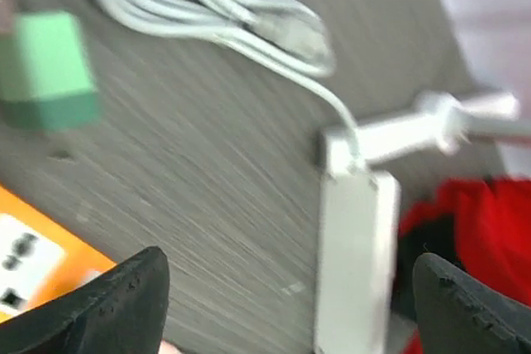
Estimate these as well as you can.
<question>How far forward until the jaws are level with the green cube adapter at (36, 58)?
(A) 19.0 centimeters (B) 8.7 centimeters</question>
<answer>B</answer>
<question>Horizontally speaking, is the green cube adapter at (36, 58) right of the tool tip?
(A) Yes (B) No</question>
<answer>B</answer>
